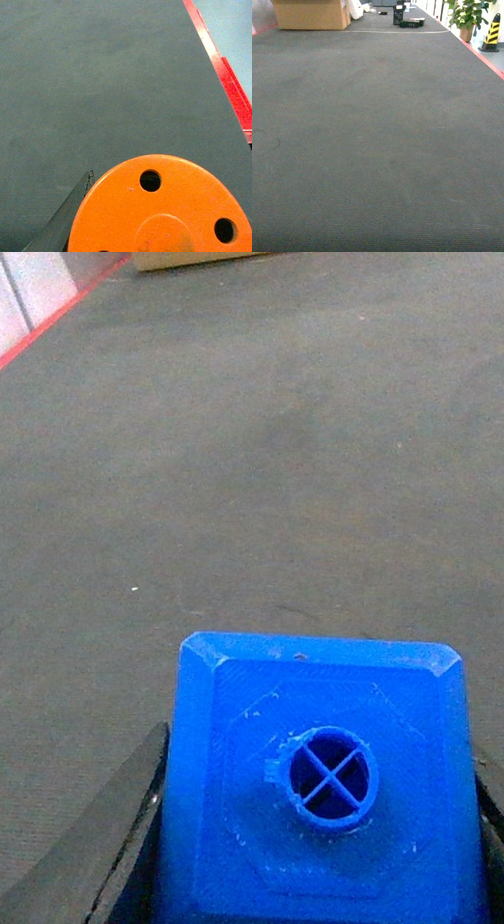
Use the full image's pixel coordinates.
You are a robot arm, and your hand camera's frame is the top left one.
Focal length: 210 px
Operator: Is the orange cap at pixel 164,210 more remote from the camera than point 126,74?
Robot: no
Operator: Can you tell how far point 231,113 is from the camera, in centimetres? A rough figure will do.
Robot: 38
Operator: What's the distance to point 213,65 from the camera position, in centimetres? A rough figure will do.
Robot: 48
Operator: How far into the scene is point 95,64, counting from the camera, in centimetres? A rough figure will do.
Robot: 49
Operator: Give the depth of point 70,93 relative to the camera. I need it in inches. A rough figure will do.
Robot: 17
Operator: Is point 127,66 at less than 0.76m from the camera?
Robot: yes
